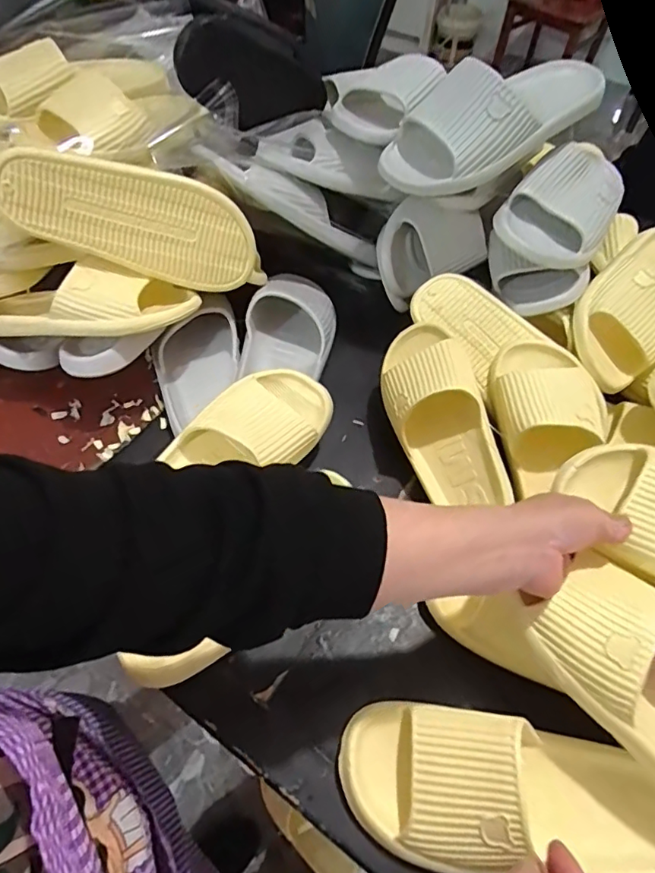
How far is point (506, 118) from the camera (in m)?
0.54
